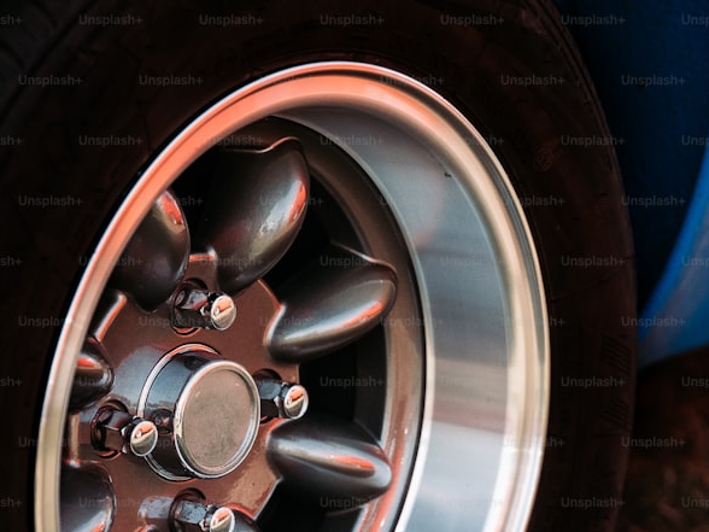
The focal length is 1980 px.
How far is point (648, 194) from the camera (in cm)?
125.7
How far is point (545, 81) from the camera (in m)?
1.11
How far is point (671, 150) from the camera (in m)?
1.23
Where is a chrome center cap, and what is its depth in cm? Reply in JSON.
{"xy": [200, 415], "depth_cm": 106.6}
